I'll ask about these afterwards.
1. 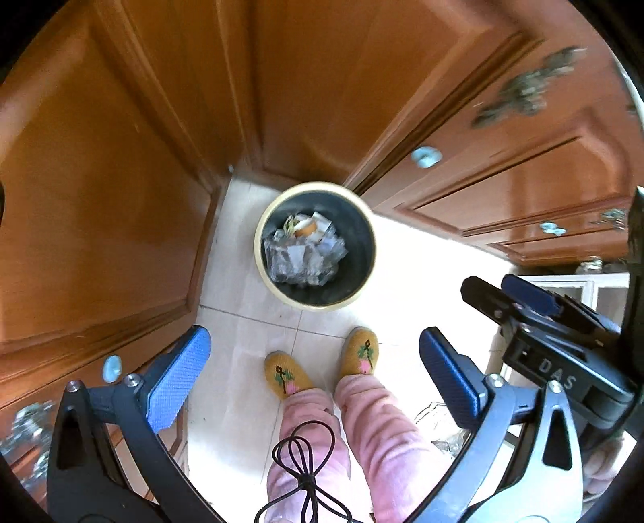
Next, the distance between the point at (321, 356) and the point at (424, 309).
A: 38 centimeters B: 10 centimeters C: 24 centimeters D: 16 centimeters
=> A: 38 centimeters
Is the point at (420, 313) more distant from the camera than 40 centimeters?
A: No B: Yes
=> B: Yes
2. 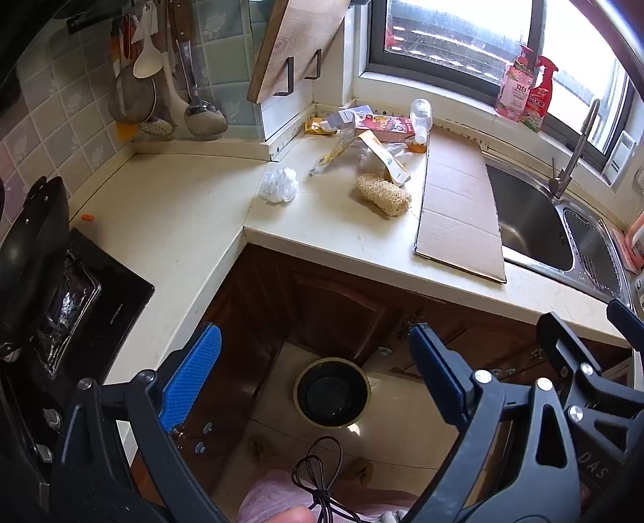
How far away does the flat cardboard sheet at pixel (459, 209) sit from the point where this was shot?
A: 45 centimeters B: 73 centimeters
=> A: 45 centimeters
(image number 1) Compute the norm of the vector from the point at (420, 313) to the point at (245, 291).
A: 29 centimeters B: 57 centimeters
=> B: 57 centimeters
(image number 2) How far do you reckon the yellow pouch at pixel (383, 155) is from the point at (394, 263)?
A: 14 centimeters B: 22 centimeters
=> B: 22 centimeters
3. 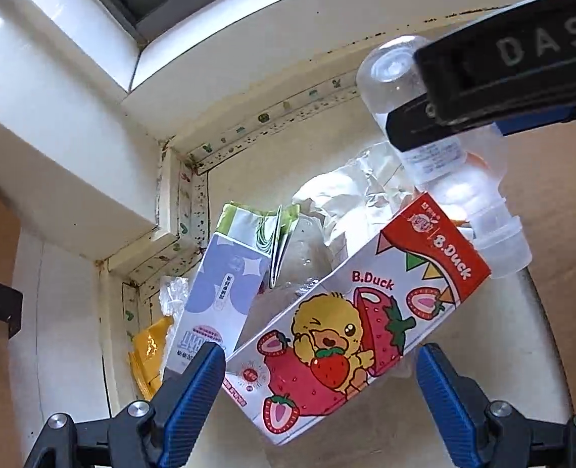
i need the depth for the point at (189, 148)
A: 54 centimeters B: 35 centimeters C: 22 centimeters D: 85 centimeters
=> B: 35 centimeters
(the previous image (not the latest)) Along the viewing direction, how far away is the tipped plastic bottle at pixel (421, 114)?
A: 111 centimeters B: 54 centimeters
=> B: 54 centimeters
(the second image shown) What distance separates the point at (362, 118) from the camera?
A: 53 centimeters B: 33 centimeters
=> A: 53 centimeters
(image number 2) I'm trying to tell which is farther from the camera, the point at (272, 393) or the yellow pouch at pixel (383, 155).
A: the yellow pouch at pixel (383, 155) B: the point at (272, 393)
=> B: the point at (272, 393)
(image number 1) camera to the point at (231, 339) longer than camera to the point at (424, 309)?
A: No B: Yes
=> A: No
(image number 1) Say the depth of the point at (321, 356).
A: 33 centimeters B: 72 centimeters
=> B: 72 centimeters
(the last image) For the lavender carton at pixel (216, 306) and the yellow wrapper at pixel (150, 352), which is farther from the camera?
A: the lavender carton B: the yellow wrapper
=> B: the yellow wrapper
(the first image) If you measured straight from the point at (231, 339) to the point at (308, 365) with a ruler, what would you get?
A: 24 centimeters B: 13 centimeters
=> A: 24 centimeters
